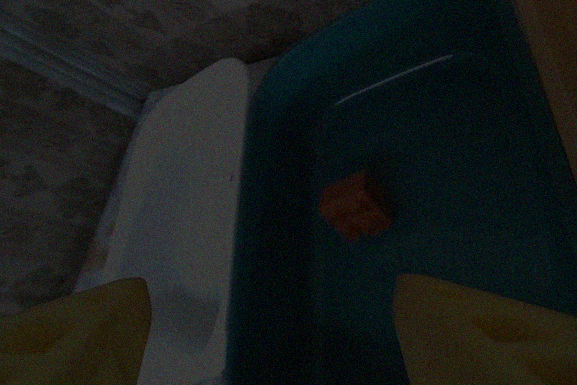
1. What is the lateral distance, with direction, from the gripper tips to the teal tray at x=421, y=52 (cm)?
10.0 centimetres to the right.
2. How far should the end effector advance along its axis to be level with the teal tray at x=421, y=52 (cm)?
18.0 centimetres.
